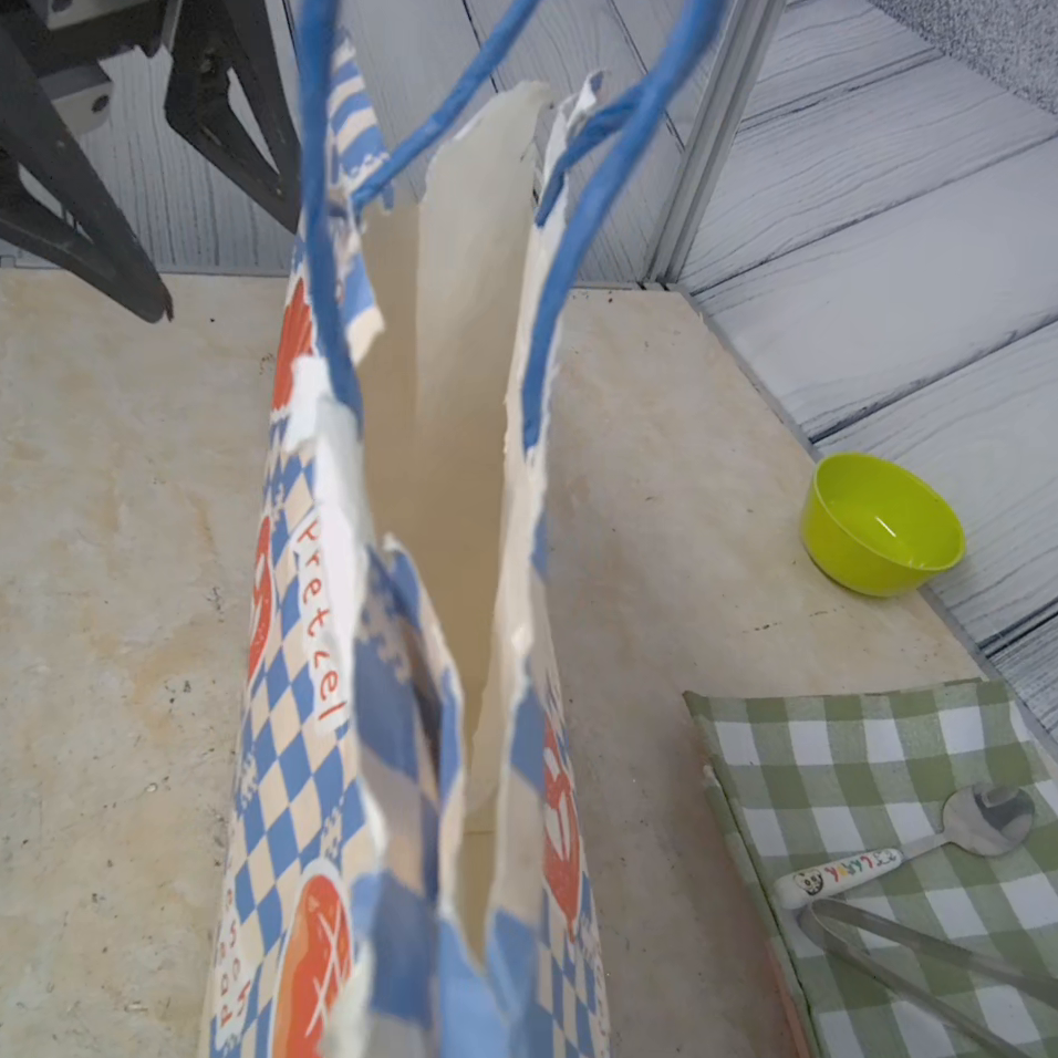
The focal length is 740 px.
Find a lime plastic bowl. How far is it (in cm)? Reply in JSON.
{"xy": [870, 498], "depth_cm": 54.5}
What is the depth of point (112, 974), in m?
0.294
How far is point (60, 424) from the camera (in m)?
0.462
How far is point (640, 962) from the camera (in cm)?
33.9
